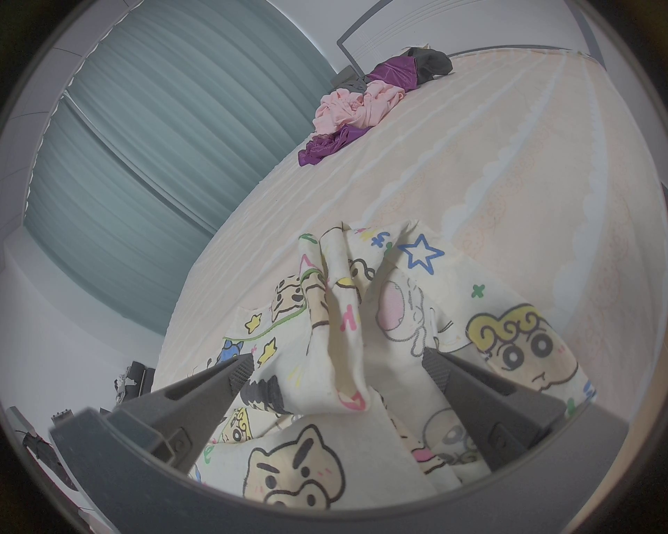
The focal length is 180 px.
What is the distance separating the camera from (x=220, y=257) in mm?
512

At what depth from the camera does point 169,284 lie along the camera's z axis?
1.455 m

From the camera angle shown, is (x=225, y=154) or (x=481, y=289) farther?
(x=225, y=154)

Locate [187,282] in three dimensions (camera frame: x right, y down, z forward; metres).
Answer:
(-0.914, 0.090, 0.933)

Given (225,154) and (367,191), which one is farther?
(225,154)

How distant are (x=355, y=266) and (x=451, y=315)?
5.7 cm

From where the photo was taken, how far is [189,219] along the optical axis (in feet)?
4.185

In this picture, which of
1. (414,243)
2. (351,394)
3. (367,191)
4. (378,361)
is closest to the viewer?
(351,394)

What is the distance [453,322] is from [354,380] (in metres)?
0.055

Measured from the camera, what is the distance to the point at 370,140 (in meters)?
0.271

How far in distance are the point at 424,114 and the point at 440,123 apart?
0.069 meters

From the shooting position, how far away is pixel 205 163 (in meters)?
1.114

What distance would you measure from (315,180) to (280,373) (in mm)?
318

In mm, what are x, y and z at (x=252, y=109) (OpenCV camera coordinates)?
(-631, -1226, 1040)

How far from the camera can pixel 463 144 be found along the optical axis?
0.433 ft

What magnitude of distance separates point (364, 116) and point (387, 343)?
0.423 m

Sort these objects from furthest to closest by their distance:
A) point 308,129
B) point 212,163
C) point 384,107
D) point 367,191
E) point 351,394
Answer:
point 308,129 > point 212,163 > point 384,107 > point 367,191 > point 351,394

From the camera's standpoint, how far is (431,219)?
11.5 cm

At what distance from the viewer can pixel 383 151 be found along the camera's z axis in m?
0.219

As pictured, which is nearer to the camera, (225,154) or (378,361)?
(378,361)

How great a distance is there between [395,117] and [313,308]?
1.283 feet

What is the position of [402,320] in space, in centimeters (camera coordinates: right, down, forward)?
(3.8, 2.9, 9.3)

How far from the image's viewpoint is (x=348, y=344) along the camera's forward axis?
73 mm
